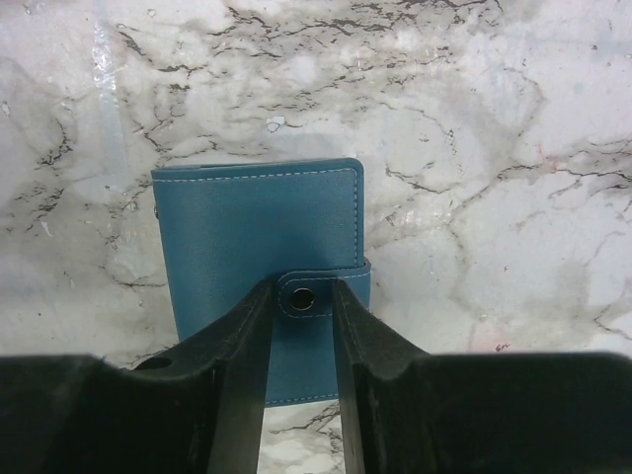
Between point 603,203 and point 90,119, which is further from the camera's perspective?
point 603,203

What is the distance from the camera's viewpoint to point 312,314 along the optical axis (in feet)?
0.504

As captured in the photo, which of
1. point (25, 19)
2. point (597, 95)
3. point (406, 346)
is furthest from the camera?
point (597, 95)

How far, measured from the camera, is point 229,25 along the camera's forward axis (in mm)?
139

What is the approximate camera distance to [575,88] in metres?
0.158

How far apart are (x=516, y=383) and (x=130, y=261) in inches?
6.45

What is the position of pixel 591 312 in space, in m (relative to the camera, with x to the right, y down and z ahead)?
(0.139, 0.037, 0.195)

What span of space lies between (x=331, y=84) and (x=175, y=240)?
8.3cm

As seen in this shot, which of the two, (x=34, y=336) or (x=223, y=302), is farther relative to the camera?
(x=34, y=336)

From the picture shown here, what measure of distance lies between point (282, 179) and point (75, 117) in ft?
0.271

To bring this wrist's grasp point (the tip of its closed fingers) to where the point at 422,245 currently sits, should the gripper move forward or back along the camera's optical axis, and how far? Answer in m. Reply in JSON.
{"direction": "forward", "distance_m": 0.025}

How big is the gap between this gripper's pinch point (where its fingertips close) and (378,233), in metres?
0.045

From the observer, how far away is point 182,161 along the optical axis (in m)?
0.153

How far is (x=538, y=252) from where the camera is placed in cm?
18.1

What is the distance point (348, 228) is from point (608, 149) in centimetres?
12.3

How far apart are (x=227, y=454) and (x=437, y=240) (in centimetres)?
13.1

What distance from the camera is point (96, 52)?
5.43 inches

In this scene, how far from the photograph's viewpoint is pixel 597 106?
161 millimetres

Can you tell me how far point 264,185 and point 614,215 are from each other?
163 millimetres

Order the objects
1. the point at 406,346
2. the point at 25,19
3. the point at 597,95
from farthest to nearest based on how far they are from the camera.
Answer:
the point at 597,95 → the point at 25,19 → the point at 406,346

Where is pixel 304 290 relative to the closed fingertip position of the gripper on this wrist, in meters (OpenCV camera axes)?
(0.001, 0.000, 0.000)

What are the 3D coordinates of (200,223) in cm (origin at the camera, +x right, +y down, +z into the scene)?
(-4.3, -0.6, 14.0)

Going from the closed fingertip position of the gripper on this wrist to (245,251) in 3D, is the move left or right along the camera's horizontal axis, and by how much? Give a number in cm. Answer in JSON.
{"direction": "left", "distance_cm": 2.1}

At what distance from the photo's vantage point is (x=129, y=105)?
14.5 centimetres

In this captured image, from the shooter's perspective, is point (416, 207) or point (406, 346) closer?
point (406, 346)

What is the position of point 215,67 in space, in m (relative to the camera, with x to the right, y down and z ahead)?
(-0.038, -0.064, 0.143)

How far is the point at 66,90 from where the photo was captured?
14.1 cm
